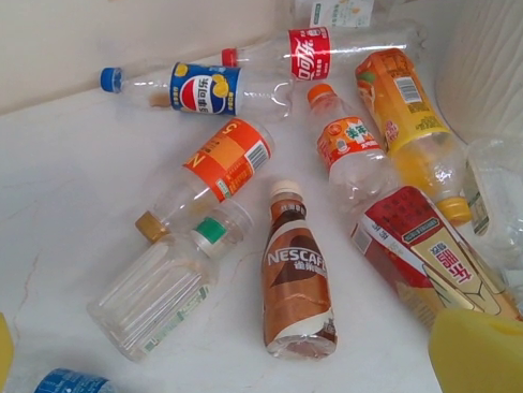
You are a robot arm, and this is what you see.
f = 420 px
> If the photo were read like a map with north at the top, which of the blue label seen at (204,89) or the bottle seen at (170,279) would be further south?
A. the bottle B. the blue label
A
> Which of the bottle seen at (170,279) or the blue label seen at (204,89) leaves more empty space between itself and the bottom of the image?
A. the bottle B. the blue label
B
